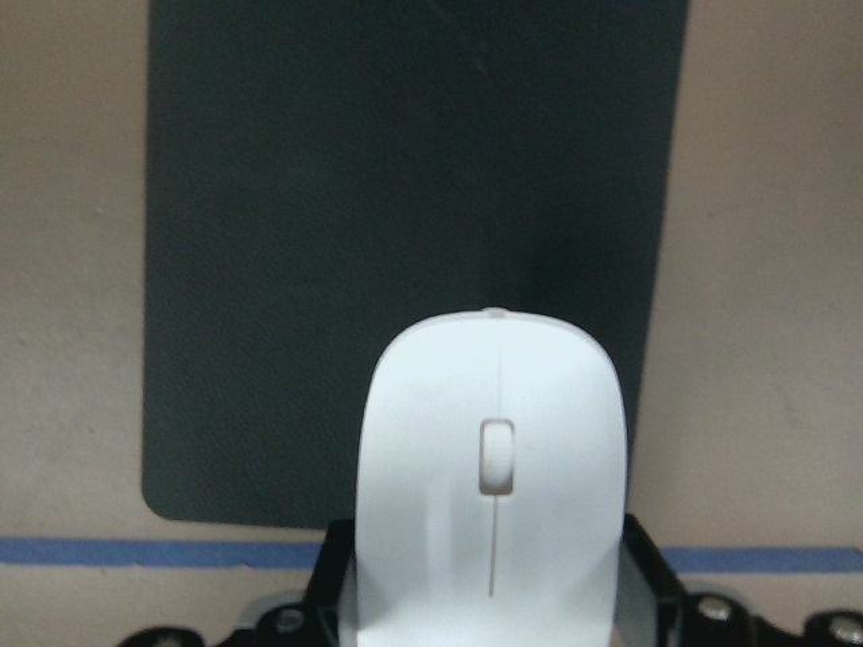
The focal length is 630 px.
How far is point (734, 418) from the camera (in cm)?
21.8
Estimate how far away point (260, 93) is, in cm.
19.4
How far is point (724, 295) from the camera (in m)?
0.211
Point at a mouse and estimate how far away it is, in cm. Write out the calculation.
Location: (492, 471)
Edge pixels: (357, 475), (625, 484)
Span in pixels = √((625 − 357)² + (484 − 475)²) = 268 px
True span ≈ 6.0 cm
Depth = focal length × true span / span in pixels = 630 × 6.0 / 268 = 14.1 cm
